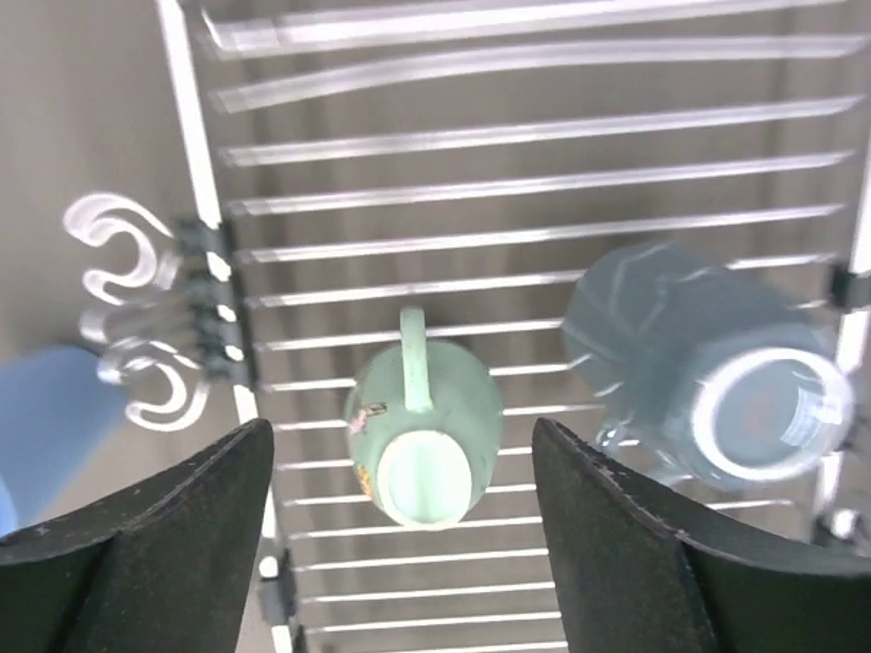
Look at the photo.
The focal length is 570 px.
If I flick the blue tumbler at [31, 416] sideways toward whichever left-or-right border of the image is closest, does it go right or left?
left
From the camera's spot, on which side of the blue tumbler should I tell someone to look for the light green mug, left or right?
right
